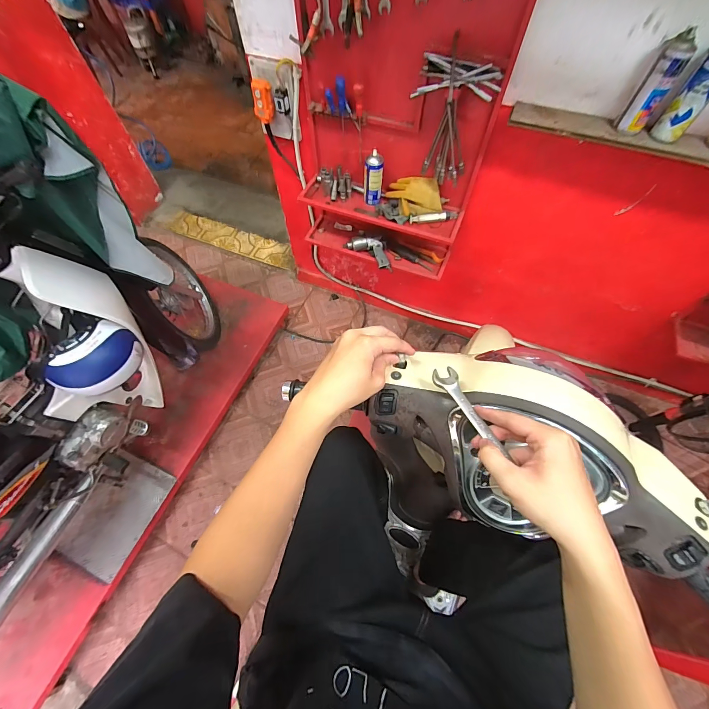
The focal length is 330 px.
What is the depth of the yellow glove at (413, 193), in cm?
114.0
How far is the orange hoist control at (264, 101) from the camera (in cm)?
109.1
